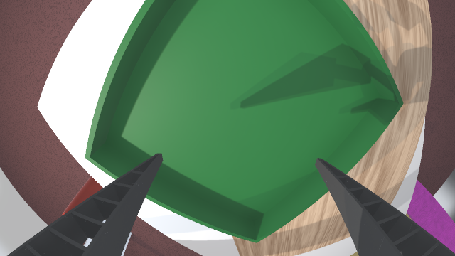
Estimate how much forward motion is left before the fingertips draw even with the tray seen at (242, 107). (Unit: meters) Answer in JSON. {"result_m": 0.061}
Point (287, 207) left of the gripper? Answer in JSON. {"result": false}
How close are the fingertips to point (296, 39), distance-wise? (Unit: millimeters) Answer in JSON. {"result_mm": 116}
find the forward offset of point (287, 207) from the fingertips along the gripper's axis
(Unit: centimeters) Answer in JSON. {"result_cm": 5.2}
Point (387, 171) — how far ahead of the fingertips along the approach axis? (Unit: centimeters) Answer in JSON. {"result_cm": 7.8}
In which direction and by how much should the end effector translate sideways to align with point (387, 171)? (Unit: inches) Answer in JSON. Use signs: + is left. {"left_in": -11.0}
